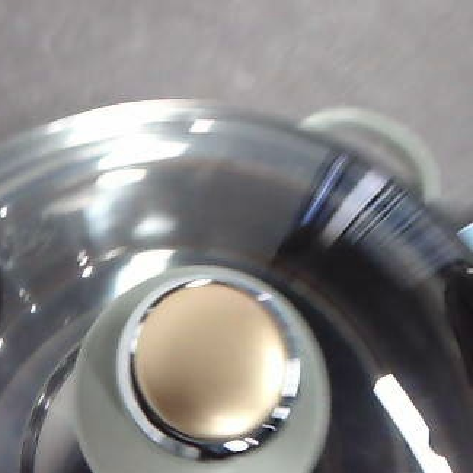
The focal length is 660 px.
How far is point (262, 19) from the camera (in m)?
0.510
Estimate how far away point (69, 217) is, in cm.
25.4
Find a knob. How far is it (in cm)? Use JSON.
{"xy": [204, 383], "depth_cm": 16.7}
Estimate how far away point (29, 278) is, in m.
0.249
